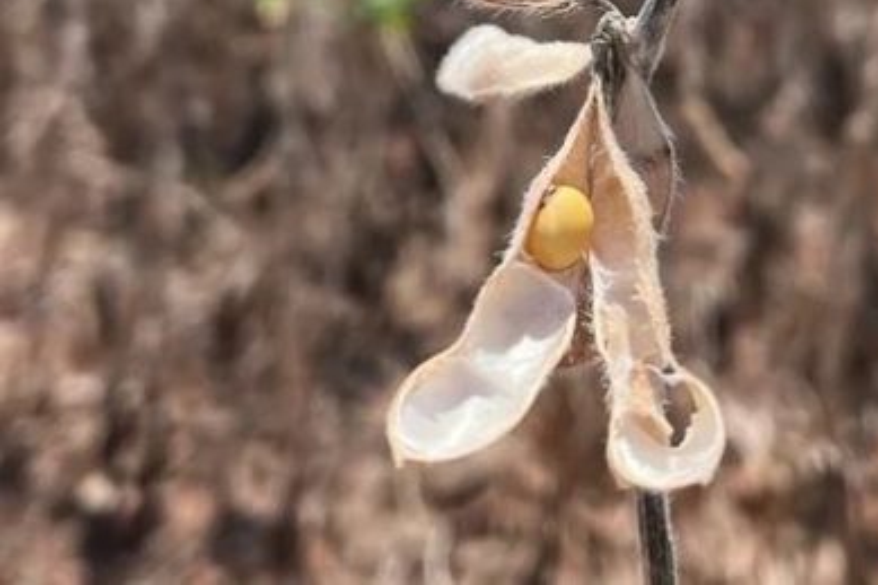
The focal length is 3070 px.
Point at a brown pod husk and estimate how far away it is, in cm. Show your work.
Location: (639, 339)
Edge pixels: (599, 95), (671, 489)
Span in pixels = √((671 − 599)² + (489 − 95)²) = 401 px
Actual span ≈ 4.2 cm
Depth = focal length × actual span ÷ span in pixels = 3070 × 4.2 ÷ 401 = 32.2 cm
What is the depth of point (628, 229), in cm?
32.5
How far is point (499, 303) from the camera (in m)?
0.32
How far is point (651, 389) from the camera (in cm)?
31.9
